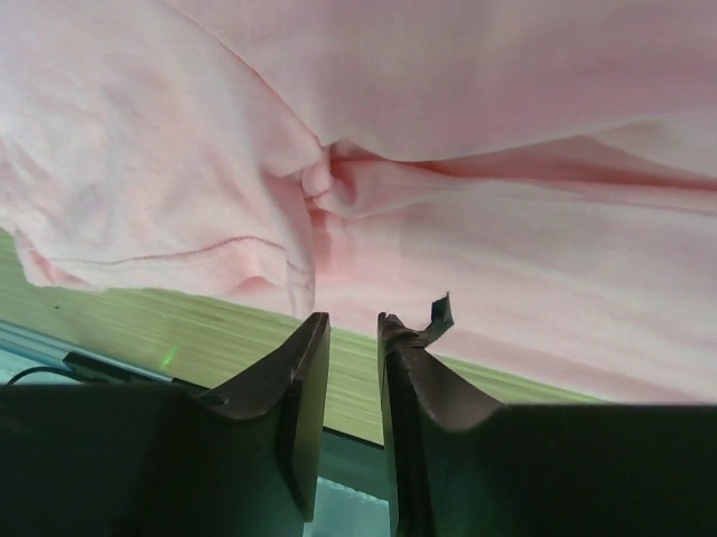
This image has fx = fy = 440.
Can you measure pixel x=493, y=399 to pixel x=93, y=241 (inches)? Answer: 7.5 inches
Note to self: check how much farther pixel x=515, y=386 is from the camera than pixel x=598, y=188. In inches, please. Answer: 3.4 inches
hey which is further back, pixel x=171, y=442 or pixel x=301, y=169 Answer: pixel x=301, y=169
